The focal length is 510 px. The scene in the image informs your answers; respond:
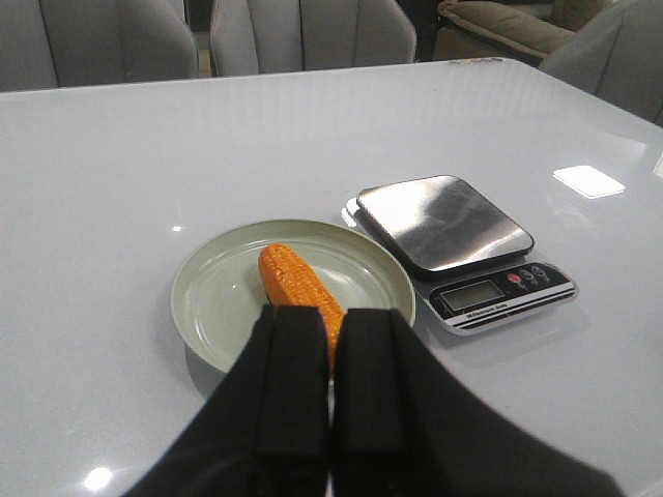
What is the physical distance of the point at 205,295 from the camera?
42.3cm

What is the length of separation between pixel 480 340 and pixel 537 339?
51mm

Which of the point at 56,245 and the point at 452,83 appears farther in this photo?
the point at 452,83

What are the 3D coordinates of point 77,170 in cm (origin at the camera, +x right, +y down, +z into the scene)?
(-29.8, -6.4, 59.8)

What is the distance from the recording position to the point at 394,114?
0.812 meters

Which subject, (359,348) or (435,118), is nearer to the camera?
(359,348)

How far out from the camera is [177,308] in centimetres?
39.0

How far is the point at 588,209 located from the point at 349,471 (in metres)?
0.625

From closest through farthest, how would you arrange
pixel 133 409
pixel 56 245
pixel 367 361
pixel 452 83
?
pixel 367 361 < pixel 133 409 < pixel 56 245 < pixel 452 83

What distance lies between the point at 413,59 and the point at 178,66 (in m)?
0.544

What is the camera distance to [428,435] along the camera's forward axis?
0.071 meters

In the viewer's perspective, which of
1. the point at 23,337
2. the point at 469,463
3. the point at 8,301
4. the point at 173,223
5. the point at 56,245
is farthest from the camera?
the point at 173,223

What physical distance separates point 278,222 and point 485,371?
22.7cm

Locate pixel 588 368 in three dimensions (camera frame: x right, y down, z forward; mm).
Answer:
(207, 115, 414)

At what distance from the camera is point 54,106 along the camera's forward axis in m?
0.735

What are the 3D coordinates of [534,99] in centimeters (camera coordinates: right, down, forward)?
(36.2, -22.5, 91.8)

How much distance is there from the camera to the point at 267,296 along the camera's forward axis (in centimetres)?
42.4

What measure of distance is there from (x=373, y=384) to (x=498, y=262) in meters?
0.405

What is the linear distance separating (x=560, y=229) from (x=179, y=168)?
452 millimetres

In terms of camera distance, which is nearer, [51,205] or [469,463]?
[469,463]

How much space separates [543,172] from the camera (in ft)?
2.255

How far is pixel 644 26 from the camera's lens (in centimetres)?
100.4

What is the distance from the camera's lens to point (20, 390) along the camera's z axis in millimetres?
355
